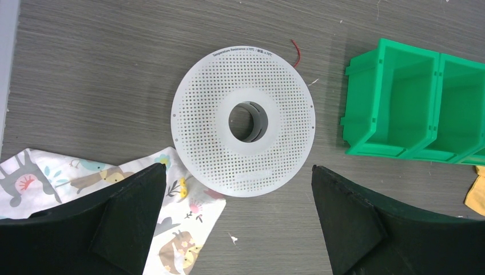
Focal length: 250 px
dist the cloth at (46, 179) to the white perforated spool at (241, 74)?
approx. 28.7 centimetres

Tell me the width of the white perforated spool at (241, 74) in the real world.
approx. 19.5 centimetres

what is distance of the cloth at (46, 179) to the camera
approx. 31.7 centimetres

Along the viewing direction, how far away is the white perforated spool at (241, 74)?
approx. 32.0 centimetres

